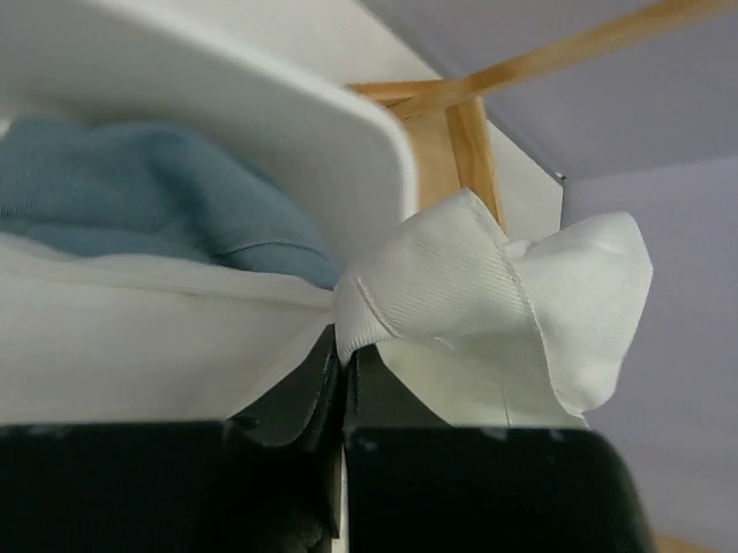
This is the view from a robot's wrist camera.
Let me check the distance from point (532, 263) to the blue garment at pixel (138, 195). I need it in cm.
20.0 cm
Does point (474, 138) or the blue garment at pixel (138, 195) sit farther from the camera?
point (474, 138)
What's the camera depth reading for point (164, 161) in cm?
23.0 cm
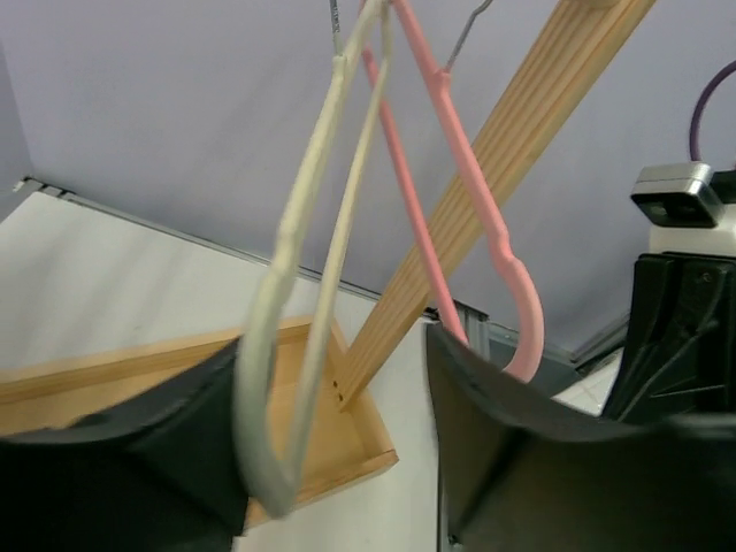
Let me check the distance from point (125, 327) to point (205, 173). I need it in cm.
26.0 cm
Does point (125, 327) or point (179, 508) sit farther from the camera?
point (125, 327)
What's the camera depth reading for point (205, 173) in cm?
70.3 cm
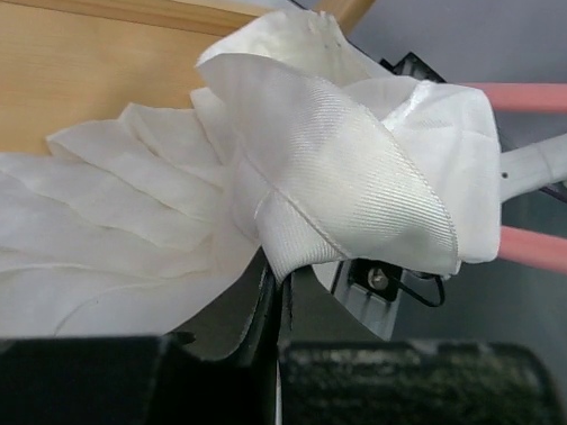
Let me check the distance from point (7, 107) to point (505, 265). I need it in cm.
67.6 cm
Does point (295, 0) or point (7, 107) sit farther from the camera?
point (295, 0)
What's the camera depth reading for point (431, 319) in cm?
57.3 cm
